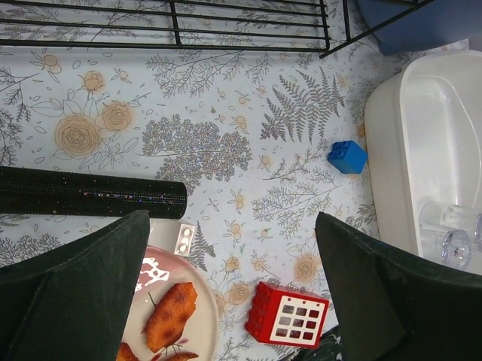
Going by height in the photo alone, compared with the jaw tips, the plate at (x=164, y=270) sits lower.
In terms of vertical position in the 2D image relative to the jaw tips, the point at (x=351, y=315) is further down.
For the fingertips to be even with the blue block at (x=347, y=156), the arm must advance 20 cm.
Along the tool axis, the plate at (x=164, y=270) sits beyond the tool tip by 5 cm.
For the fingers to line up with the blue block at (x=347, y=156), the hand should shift 15 cm to the right.
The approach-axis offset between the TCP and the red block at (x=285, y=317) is 2 cm.
